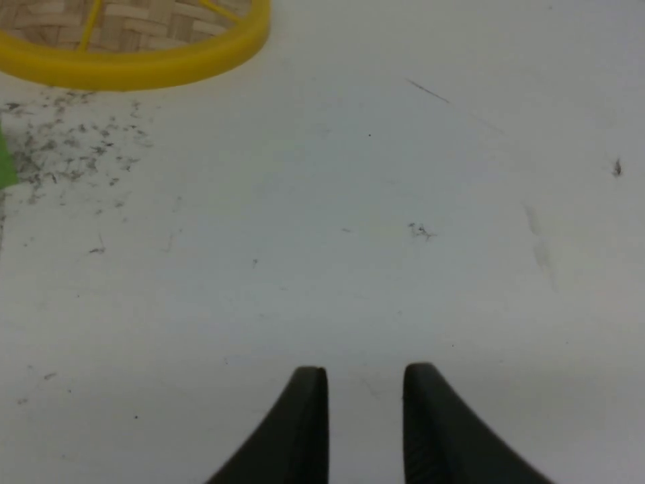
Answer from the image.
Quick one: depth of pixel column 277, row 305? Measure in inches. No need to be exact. Roughly 11 inches.
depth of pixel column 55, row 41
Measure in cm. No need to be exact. 39 centimeters or so.
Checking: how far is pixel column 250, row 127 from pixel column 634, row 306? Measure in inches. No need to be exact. Approximately 9 inches.
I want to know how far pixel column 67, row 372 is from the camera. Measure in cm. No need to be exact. 24 centimeters or so.
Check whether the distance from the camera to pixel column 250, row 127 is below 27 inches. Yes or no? yes
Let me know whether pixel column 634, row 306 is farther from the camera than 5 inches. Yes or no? yes
